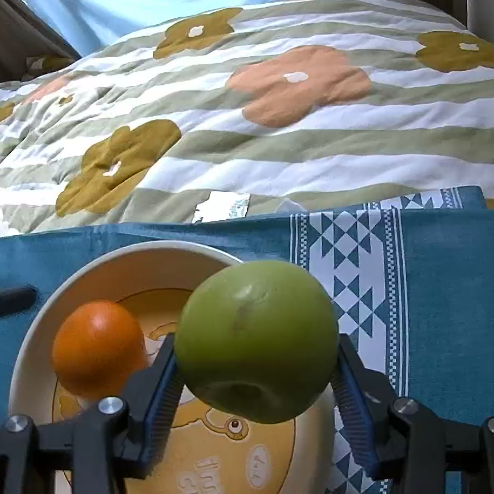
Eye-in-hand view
Input: if the fingers only open to 0.1 m, is the green apple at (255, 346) narrow enough for them? True or false?
Output: True.
Input: The bowl at (234, 489) is the goal: which vertical direction on screen gets the orange at (99, 346) there?
Output: down
Input: The bowl at (234, 489) won't move. To reach it, does the cloth at (420, 285) go up or down in the image?
Output: down
